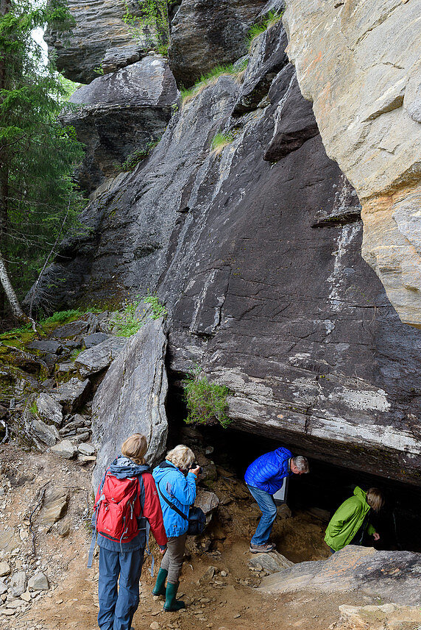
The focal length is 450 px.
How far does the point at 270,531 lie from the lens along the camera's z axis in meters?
7.25

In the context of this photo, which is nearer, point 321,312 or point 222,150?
point 321,312

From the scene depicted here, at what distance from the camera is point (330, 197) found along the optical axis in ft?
21.7

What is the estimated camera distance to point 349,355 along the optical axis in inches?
232

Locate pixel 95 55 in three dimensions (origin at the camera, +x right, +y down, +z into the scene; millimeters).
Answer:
(-4881, -11020, 18694)

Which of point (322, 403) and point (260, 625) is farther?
point (322, 403)

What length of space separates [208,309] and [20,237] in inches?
339

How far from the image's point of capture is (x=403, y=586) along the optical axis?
4.75 meters

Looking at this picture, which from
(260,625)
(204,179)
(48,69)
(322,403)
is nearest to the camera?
(260,625)

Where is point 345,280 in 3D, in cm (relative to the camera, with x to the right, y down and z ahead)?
(183, -48, 620)

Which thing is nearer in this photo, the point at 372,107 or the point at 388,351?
the point at 372,107

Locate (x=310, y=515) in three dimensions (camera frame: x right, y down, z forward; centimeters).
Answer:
(186, 374, 871)

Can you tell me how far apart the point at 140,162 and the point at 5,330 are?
7922 millimetres

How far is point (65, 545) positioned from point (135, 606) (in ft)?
7.89

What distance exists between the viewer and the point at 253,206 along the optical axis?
7.92 meters

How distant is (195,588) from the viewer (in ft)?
19.9

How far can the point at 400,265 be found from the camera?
4086 mm

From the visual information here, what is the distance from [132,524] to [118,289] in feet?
29.7

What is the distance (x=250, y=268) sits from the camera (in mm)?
7553

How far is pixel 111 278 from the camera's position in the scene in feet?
44.2

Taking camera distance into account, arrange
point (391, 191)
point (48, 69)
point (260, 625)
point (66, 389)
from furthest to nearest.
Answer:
1. point (48, 69)
2. point (66, 389)
3. point (260, 625)
4. point (391, 191)

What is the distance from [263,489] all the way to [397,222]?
4.70m

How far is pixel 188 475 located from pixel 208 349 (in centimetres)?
276
